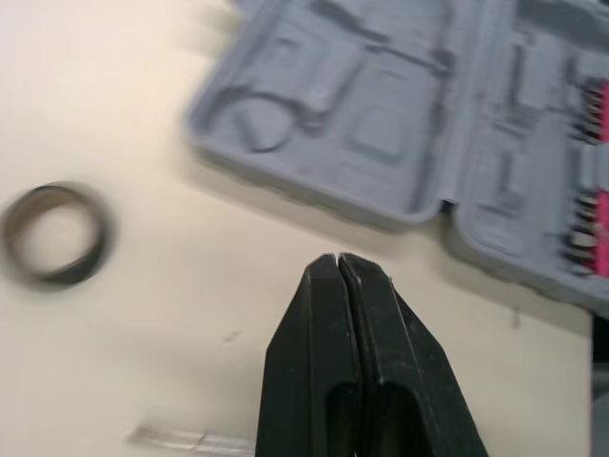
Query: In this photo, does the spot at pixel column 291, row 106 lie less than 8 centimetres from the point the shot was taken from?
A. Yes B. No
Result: B
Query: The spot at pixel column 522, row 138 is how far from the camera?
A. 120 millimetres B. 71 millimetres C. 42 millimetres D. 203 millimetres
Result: D
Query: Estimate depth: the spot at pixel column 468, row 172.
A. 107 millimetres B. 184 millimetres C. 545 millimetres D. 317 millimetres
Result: B
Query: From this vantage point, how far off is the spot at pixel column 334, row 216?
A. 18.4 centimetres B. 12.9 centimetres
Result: A
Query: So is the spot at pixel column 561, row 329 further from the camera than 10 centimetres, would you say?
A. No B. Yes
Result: B
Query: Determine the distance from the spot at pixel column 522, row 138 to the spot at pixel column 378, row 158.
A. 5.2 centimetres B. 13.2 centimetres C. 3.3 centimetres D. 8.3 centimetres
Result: D
